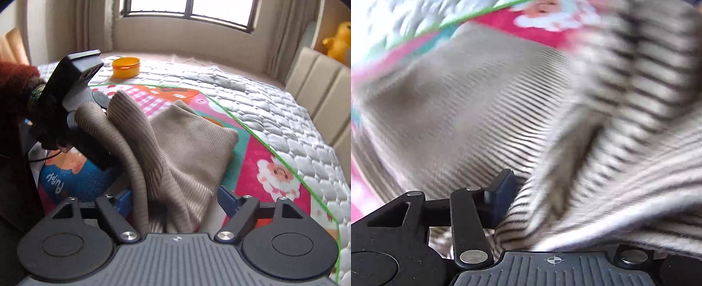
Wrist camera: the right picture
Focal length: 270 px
(1) Depth reading at the beige ribbed sweater at 487,105?
Solution: around 0.179 metres
(2) farther from camera: point 401,103 or the bright Santa-print mat at 552,18?
Solution: the bright Santa-print mat at 552,18
(3) Let me know the depth of point 392,220.
Solution: around 0.084 metres
